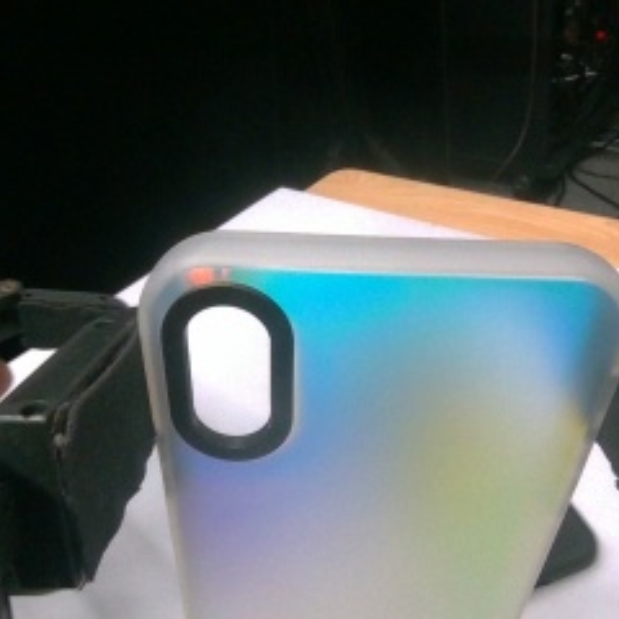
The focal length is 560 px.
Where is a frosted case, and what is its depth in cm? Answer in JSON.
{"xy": [390, 437], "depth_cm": 8.2}
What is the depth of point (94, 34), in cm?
100.8
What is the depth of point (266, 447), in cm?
8.2
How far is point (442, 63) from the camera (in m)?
1.38
